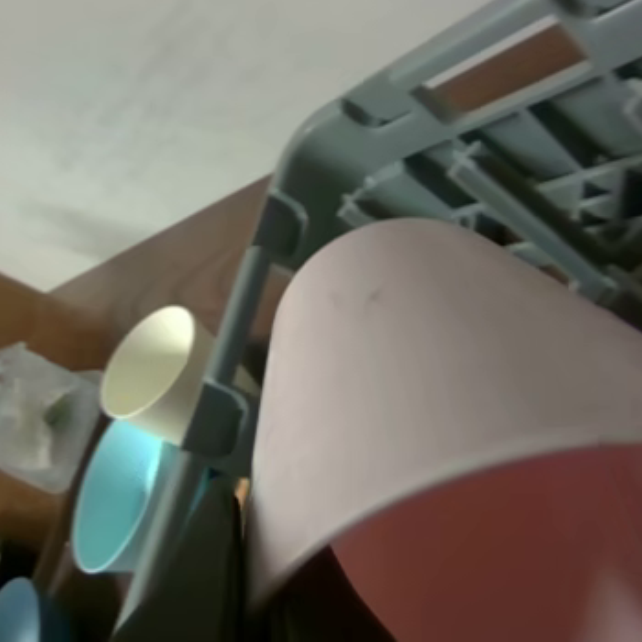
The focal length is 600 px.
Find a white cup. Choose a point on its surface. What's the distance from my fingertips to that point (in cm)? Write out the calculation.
Where the fingertips would meet: pixel (238, 527), depth ≈ 9.5 cm
White cup: pixel (149, 349), depth ≈ 37.4 cm
Forward = object depth − fingertip depth = 37.4 − 9.5 = 27.9 cm
Right of the fingertips ≈ -5.7 cm
Down from the fingertips ≈ -1.0 cm
Straight-line distance = √(forward² + right² + down²) = √(27.9² + (-5.7)² + (-1.0)²) = 28.5 cm
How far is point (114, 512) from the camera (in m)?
0.449
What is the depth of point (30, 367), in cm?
72.7
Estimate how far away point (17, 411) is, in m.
0.705
